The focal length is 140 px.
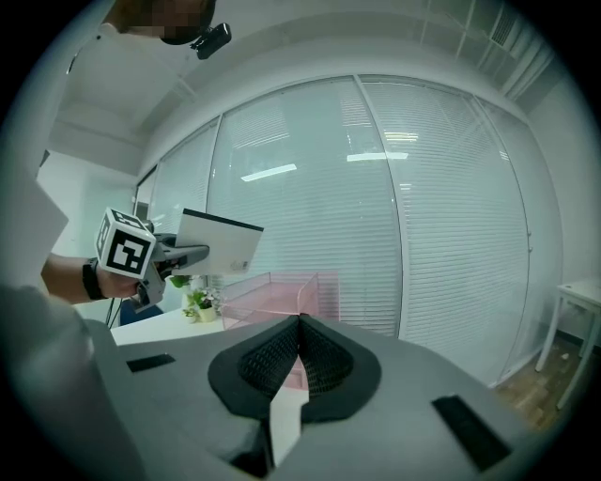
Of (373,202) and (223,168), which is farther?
(223,168)

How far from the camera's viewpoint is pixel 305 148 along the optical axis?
2.237 ft

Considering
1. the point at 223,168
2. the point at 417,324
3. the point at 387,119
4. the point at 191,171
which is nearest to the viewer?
the point at 417,324

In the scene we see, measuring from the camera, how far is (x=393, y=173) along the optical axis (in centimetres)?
55.5

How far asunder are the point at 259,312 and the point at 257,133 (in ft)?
3.31

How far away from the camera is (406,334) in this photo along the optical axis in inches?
19.43

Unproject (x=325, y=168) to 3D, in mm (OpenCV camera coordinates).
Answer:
(121, -357, 648)

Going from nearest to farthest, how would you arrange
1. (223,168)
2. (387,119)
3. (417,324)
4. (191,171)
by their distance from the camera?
1. (417,324)
2. (387,119)
3. (223,168)
4. (191,171)

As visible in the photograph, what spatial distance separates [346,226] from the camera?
60.7 centimetres

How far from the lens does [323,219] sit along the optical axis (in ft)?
2.09

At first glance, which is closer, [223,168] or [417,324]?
[417,324]

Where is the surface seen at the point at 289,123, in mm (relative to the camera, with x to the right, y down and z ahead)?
(-69, -723, 723)

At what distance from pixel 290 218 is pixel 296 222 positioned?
0.115ft

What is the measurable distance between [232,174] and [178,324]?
0.93 metres

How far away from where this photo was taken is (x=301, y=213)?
26.15 inches

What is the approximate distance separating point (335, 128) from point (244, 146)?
0.58 meters

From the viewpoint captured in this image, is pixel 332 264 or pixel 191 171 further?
pixel 191 171

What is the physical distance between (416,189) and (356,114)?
543 mm

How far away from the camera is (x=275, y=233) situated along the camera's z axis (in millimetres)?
693

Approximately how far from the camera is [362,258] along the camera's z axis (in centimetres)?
58.2

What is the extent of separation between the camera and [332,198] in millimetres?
630

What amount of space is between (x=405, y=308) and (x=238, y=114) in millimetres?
1663

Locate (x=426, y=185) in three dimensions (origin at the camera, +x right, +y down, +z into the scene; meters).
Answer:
(0.596, -0.264, 0.515)
